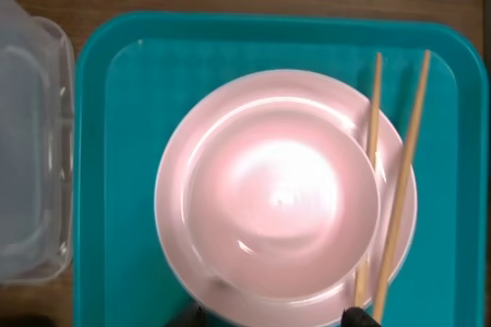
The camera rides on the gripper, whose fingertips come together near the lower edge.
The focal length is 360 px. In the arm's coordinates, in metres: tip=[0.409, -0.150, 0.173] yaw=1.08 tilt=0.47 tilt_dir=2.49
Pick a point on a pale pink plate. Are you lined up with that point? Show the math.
Pale pink plate: pixel (268, 222)
Where the gripper would land: (256, 244)
Gap right in the image ≈ 0.009 m
Gap up in the image ≈ 0.016 m
Image right, in the arm's axes = (cos(yaw), sin(yaw)) = (cos(1.08), sin(1.08)) = (0.471, 0.882)
Image up, in the arm's axes = (-sin(yaw), cos(yaw)) = (-0.882, 0.471)
Move = gap right * image right + gap up * image up = 0.009 * (0.471, 0.882) + 0.016 * (-0.882, 0.471) = (-0.010, 0.015) m
Target = tip + move = (0.409, -0.150) + (-0.010, 0.015) = (0.399, -0.135) m
Distance to move = sqrt((-0.010)^2 + 0.015^2) = 0.018 m
Lined up (within 0.02 m)? 0.018 < 0.02, so yes
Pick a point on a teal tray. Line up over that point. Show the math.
Teal tray: pixel (159, 56)
Where the gripper would land: (256, 244)
Gap right in the image ≈ -0.073 m
Gap up in the image ≈ 0.140 m
Image right, in the arm's axes = (cos(yaw), sin(yaw)) = (cos(1.08), sin(1.08)) = (0.471, 0.882)
Image up, in the arm's axes = (-sin(yaw), cos(yaw)) = (-0.882, 0.471)
Move = gap right * image right + gap up * image up = -0.073 * (0.471, 0.882) + 0.140 * (-0.882, 0.471) = (-0.158, 0.002) m
Target = tip + move = (0.409, -0.150) + (-0.158, 0.002) = (0.251, -0.148) m
Distance to move = sqrt((-0.158)^2 + 0.002^2) = 0.158 m
Lined up before moving (within 0.02 m)? 0.158 >= 0.02, so no
